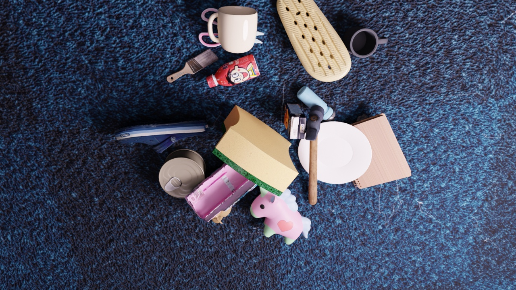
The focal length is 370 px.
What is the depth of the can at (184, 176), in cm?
106.8
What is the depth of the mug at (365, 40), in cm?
95.1
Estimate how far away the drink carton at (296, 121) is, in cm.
99.5
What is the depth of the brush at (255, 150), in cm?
95.4
